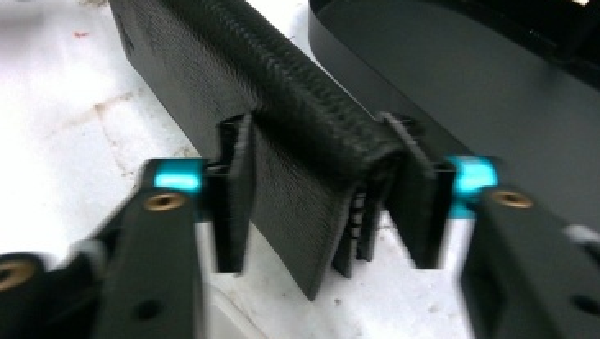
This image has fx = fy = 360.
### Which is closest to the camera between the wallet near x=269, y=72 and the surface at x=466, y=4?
The wallet near x=269, y=72.

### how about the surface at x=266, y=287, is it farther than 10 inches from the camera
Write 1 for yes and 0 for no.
0

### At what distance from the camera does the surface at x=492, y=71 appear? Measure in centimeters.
23.6 centimeters.

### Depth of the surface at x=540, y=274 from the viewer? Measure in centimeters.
5.7 centimeters.

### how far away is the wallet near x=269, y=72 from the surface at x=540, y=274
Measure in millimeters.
78 millimeters.

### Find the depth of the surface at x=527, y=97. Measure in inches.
8.7 inches.

